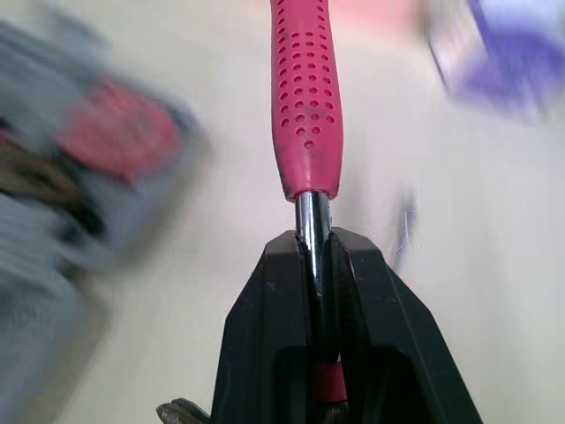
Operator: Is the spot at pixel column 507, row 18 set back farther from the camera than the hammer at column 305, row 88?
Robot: yes
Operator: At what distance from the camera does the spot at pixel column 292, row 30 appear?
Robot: 12.0 centimetres
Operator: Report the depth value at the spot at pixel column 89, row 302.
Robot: 16.2 centimetres
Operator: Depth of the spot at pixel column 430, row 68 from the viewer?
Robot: 42.1 centimetres
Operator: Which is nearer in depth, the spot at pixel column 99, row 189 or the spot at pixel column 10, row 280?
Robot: the spot at pixel column 10, row 280
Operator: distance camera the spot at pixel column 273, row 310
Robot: 6.2 centimetres
